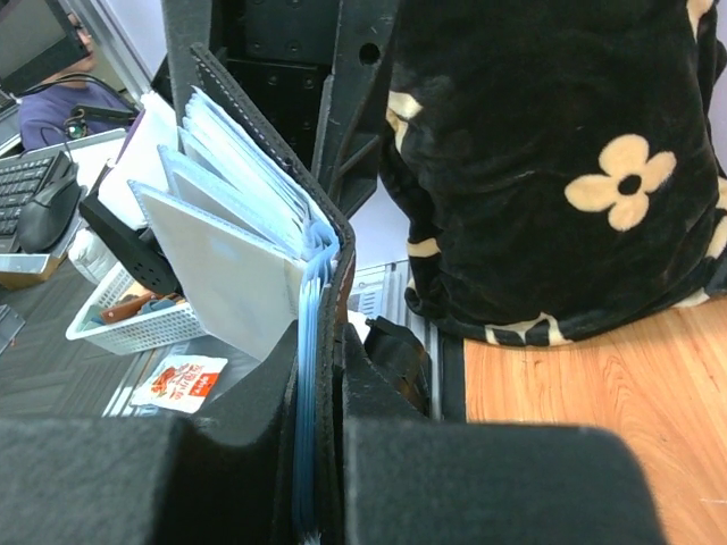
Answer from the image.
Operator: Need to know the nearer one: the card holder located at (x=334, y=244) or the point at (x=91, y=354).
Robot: The nearer one is the card holder located at (x=334, y=244).
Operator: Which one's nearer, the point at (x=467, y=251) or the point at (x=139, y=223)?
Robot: That would be the point at (x=139, y=223).
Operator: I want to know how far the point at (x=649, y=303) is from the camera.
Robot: That's 55.4 cm.
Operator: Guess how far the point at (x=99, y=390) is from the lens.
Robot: About 231.8 cm.
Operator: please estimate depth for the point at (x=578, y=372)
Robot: Estimated at 56.2 cm.
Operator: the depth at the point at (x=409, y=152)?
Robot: 53.7 cm.
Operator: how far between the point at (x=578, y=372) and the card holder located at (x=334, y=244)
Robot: That's roughly 52.4 cm.
